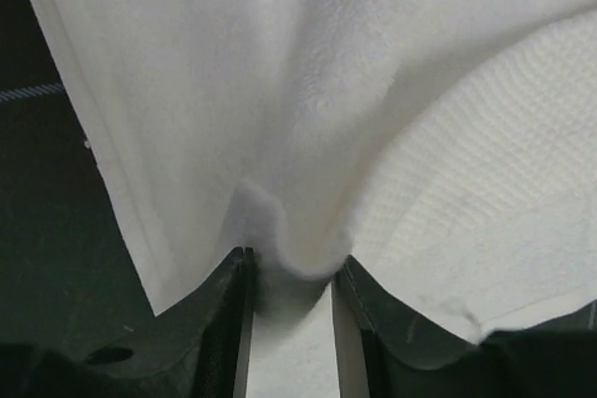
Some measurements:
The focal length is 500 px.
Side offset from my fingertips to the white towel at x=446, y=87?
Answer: 54 millimetres to the right
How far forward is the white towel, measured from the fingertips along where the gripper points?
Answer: 58 millimetres
